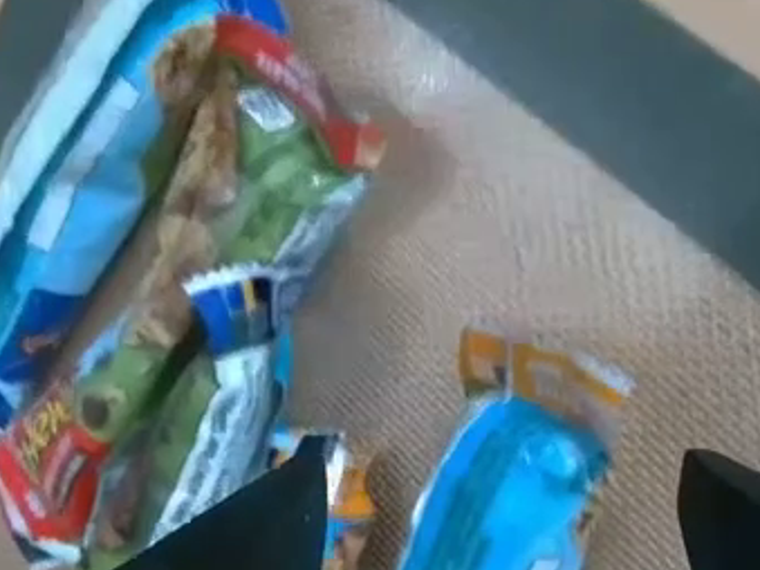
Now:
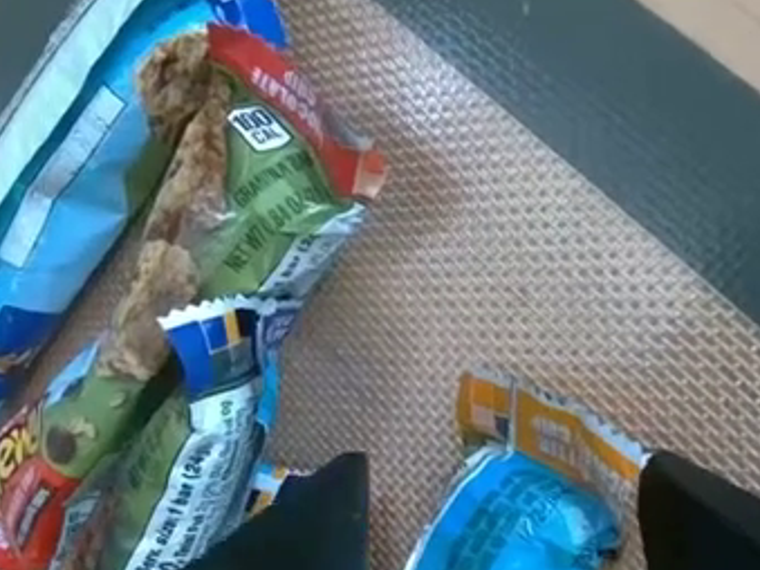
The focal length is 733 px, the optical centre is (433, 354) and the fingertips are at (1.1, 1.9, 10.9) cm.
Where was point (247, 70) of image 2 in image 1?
[252, 56]
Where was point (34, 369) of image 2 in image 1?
[63, 347]
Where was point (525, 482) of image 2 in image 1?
[523, 422]
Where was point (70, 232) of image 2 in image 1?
[93, 216]
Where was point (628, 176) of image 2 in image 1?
[614, 143]
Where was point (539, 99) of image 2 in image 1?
[527, 76]
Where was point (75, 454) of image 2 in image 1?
[107, 419]
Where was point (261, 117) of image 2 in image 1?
[267, 99]
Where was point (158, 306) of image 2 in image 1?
[180, 276]
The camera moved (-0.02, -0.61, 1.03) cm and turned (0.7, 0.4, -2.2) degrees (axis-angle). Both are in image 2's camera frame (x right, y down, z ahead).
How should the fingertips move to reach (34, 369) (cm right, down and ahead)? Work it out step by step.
Match in image 1: (63, 347)
Lens distortion: small
With the camera's turn undone = (63, 347) rotated by (-0.7, -0.4, 2.2) degrees = (57, 342)
Parallax in y = 342 - 369 = -27 px
Pixels from centre = 342 - 354 = -12 px
Depth = (focal length * move down - pixels from centre * move ahead) / parallax = (733 * (-0.61) - (-12) * 1.03) / (-27) = (-447.13 - (-12.36)) / (-27) = -434.77 / (-27) = 16.1 cm
Right of the camera = (x - centre x) * depth / focal length = (34 - 433) * 16.1 / 733 = -8.8 cm
Down from the camera = (y - centre y) * depth / focal length = (369 - 354) * 16.1 / 733 = 0.3 cm
From the fingertips = (right, down, depth) - fingertips = (-8.8, 0.3, 16.1) - (1.1, 1.9, 10.9) = (-9.9, -1.6, 5.2) cm
Between the fingers? no
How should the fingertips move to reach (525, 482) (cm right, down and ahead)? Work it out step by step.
Match in image 1: (523, 422)
Lens distortion: small
With the camera's turn undone = (523, 422) rotated by (-0.7, -0.4, 2.2) degrees = (515, 434)
Parallax in y = 434 - 482 = -48 px
Pixels from centre = 434 - 354 = 80 px
Depth = (focal length * move down - pixels from centre * move ahead) / parallax = (733 * (-0.61) - 80 * 1.03) / (-48) = (-447.13 - 82.4) / (-48) = -529.53 / (-48) = 11.0 cm
Right of the camera = (x - centre x) * depth / focal length = (525 - 433) * 11.0 / 733 = 1.4 cm
Down from the camera = (y - centre y) * depth / focal length = (482 - 354) * 11.0 / 733 = 1.9 cm
From the fingertips = (right, down, depth) - fingertips = (1.4, 1.9, 11.0) - (1.1, 1.9, 10.9) = (0.3, 0.0, 0.1) cm
Between the fingers? yes
